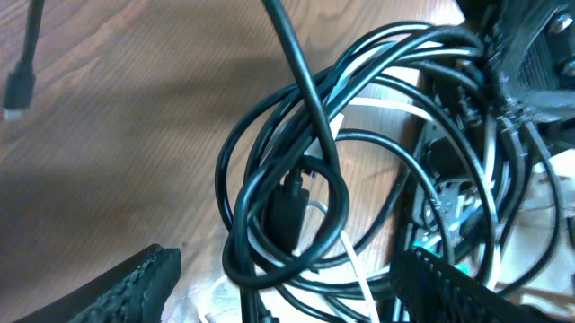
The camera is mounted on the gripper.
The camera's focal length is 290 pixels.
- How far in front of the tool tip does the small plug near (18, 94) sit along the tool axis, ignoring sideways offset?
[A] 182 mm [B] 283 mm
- [A] 182 mm
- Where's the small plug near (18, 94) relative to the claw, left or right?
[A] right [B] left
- [B] left
